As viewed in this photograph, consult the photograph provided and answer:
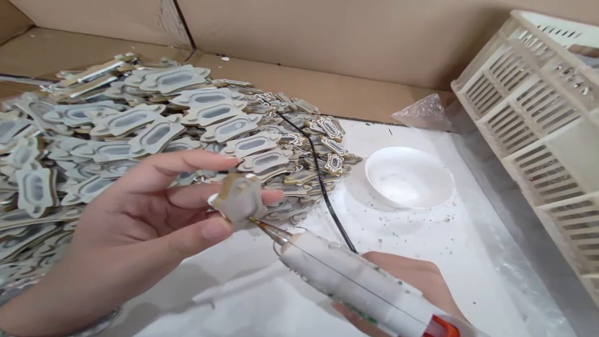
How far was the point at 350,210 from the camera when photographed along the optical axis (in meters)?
0.267

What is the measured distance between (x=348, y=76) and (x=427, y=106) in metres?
0.180

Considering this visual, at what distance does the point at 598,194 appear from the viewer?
16.5 centimetres

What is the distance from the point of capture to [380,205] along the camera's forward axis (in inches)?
10.65

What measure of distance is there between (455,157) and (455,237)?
182 millimetres

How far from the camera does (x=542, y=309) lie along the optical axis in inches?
7.37

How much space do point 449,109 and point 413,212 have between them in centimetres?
29.7

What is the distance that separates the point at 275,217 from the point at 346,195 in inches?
3.84

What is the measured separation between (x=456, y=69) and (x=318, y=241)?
0.540 metres

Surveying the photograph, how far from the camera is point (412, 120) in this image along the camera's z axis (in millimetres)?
382

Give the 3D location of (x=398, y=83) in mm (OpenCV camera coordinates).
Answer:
(210, -235, 447)

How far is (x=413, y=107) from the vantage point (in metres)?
0.380

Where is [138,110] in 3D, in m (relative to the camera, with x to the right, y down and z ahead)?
(-0.136, -0.065, 0.226)

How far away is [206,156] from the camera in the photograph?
0.121 metres

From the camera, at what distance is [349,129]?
37.3 centimetres

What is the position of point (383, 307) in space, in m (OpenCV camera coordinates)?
(0.034, 0.075, 0.079)

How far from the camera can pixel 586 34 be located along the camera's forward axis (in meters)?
0.278

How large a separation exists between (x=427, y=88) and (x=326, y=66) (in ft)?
0.752
